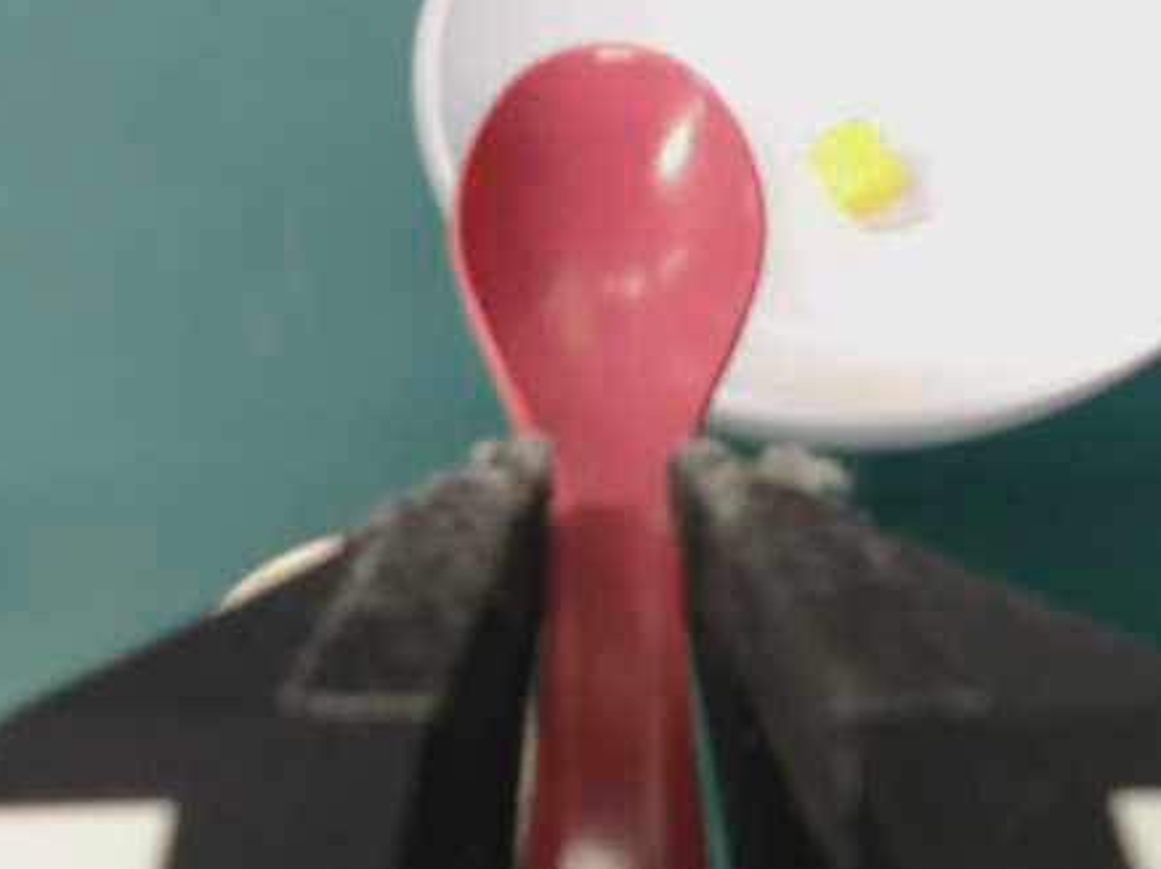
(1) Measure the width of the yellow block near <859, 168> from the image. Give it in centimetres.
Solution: 1.5 cm.
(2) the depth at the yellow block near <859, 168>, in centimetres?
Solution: 33.1 cm.
